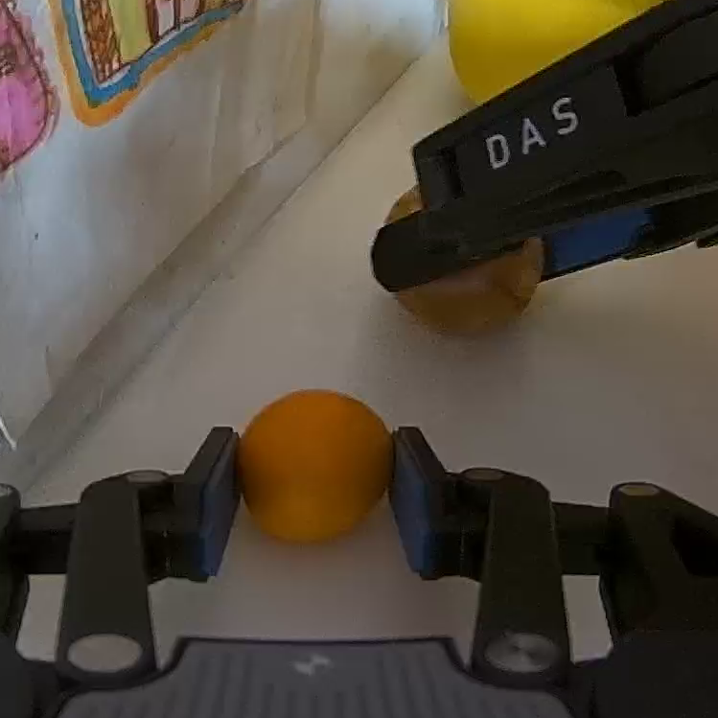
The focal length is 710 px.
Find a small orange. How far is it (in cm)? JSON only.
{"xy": [314, 455], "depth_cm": 13.3}
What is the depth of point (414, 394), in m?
0.191
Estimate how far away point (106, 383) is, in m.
0.177
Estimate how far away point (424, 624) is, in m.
0.137
